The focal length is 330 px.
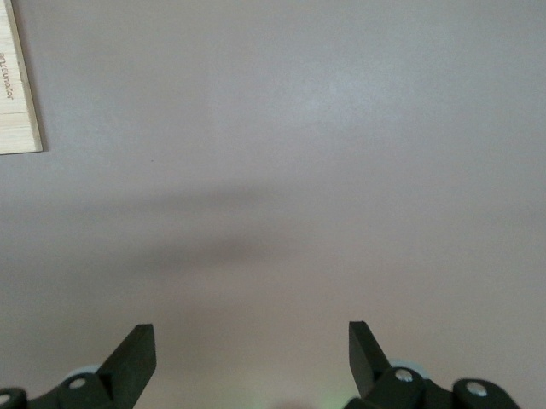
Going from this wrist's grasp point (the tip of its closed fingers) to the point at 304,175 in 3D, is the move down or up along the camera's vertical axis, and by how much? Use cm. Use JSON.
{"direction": "up", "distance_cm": 11.1}

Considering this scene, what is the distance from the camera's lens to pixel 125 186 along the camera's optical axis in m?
0.574

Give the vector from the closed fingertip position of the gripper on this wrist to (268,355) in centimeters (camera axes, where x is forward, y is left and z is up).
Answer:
(47.5, 0.2, -23.2)

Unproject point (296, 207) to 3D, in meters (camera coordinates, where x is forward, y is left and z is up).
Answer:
(0.575, -0.037, -0.003)

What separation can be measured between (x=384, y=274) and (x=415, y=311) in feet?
0.317

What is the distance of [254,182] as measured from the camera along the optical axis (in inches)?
22.33

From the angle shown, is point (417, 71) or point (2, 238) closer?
point (417, 71)

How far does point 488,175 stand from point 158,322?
65.1 centimetres

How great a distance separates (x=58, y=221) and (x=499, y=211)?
30.74 inches

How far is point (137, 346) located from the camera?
0.131m

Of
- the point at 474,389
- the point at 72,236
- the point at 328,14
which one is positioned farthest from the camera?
the point at 72,236

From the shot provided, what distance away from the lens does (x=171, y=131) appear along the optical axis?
55.2 centimetres

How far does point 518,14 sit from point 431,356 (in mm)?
602

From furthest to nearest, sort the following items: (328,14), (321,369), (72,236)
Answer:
(321,369) > (72,236) > (328,14)

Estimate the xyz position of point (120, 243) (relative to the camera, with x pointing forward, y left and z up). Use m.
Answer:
(0.596, 0.280, -0.068)

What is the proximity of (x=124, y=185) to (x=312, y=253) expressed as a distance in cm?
35.1

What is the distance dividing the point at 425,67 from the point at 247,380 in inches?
25.67

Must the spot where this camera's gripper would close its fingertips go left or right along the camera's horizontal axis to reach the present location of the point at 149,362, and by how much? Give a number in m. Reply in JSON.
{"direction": "left", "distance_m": 0.045}

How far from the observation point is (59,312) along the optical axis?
2.063ft

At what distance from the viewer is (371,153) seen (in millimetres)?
552

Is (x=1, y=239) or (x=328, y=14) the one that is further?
(x=1, y=239)

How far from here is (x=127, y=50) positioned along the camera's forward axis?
1.724ft

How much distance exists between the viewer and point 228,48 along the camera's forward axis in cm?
52.2

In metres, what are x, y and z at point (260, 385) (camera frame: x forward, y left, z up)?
(0.654, 0.029, -0.359)

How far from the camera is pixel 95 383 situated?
10.4 cm

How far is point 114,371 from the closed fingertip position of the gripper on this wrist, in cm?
6.8

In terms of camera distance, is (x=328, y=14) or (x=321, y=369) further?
(x=321, y=369)
